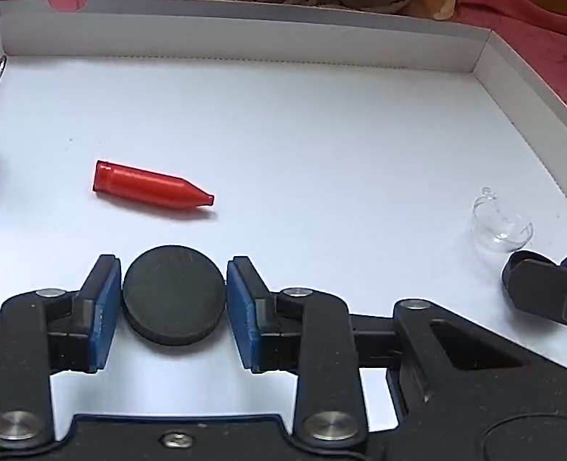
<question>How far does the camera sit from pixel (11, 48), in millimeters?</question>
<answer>239</answer>
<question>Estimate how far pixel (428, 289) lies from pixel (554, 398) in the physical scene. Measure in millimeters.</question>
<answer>139</answer>
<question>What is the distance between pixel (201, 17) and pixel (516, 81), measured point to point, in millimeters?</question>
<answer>195</answer>
